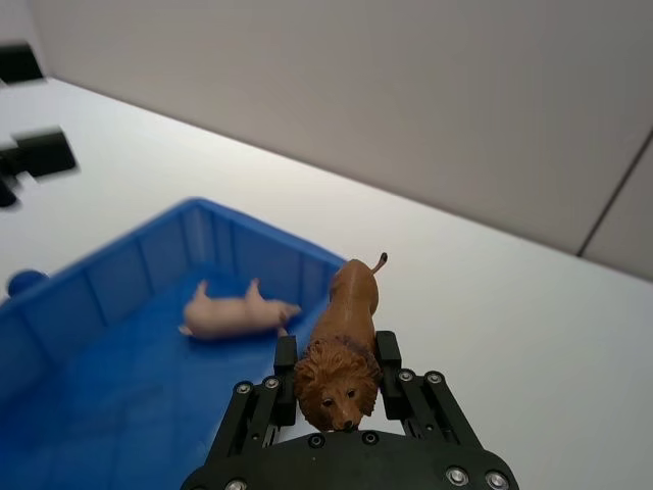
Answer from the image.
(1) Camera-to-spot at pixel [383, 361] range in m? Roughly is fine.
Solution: 0.15 m
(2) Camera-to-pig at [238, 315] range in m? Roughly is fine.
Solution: 0.32 m
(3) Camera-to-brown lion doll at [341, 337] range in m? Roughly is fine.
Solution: 0.15 m
